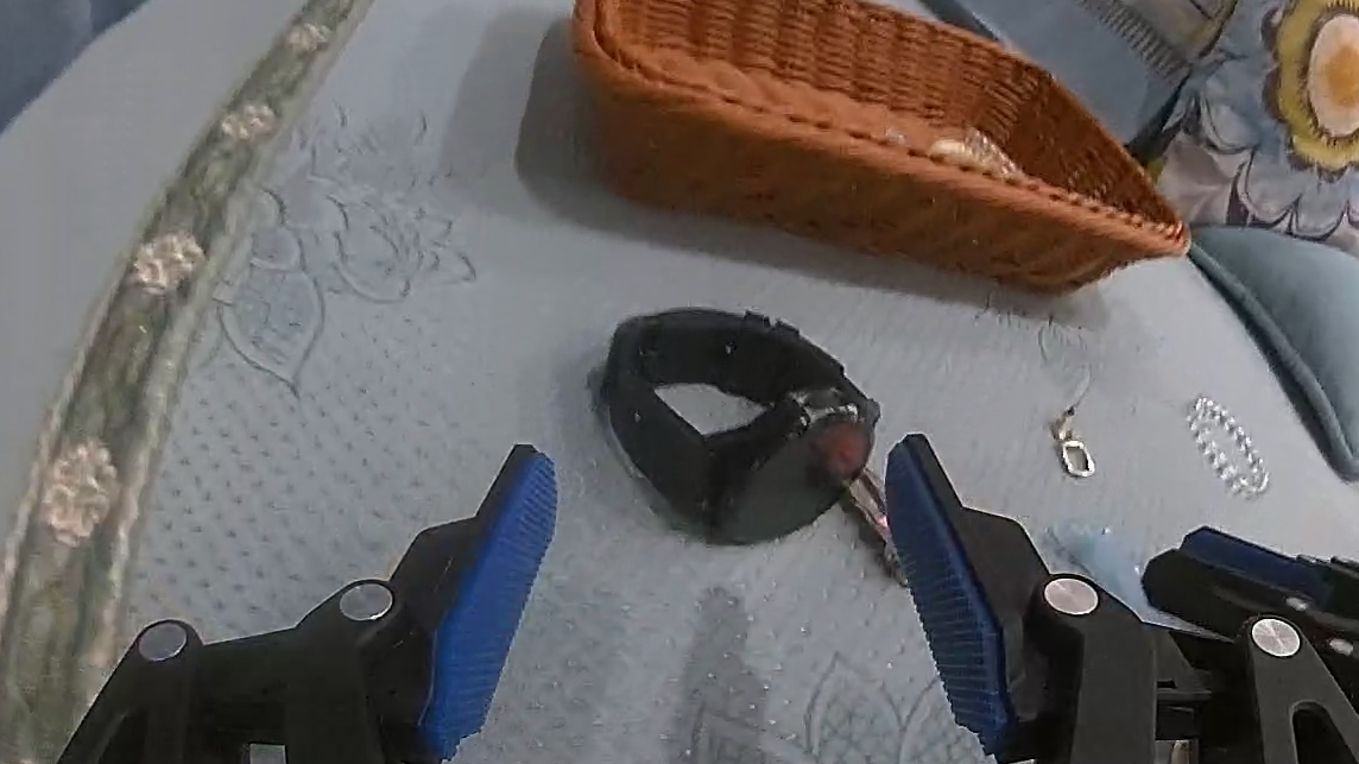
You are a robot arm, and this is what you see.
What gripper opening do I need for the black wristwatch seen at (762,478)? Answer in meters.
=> 0.072 m
